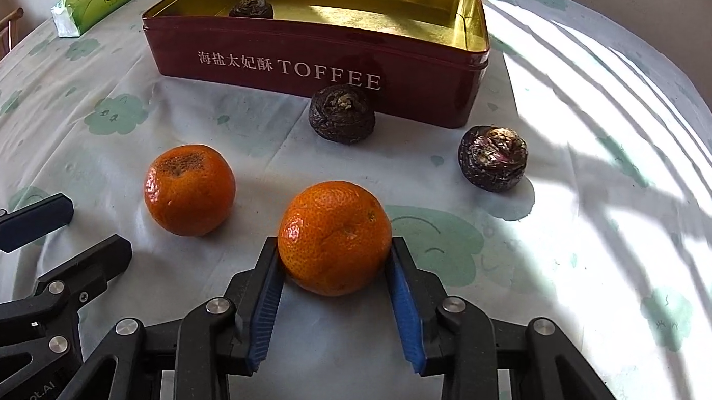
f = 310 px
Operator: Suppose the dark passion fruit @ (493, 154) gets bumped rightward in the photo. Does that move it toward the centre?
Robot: no
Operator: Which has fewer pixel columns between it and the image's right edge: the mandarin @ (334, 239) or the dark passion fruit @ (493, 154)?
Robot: the dark passion fruit
